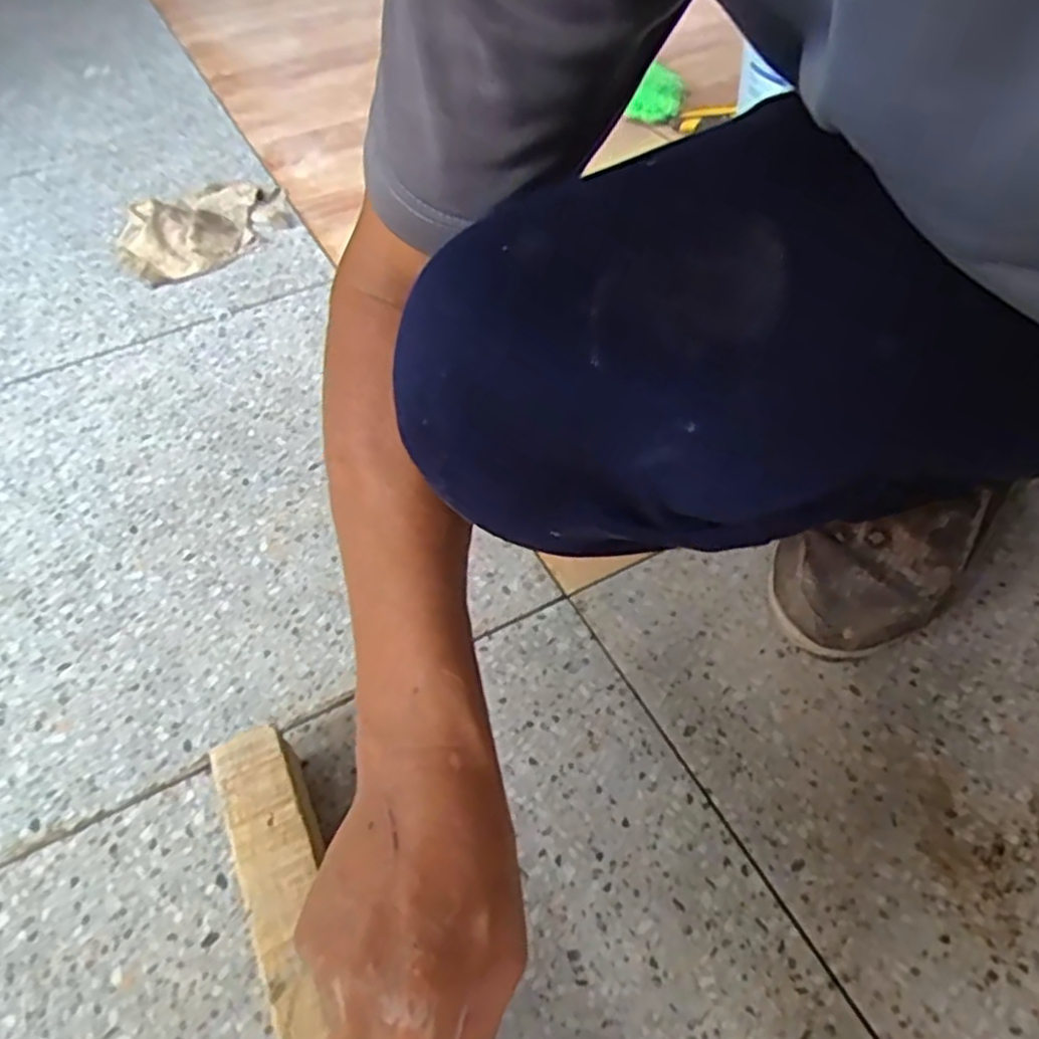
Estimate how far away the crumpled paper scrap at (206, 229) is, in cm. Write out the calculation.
Endpoints: (116, 249), (291, 211)
Actual size ≈ 21.8 cm
Apparent size = √((291 − 116)² + (249 − 211)²) = 179 px
Focal length ≈ 750 px
Depth = focal length × actual size / apparent size = 750 × 21.8 / 179 = 91.3 cm
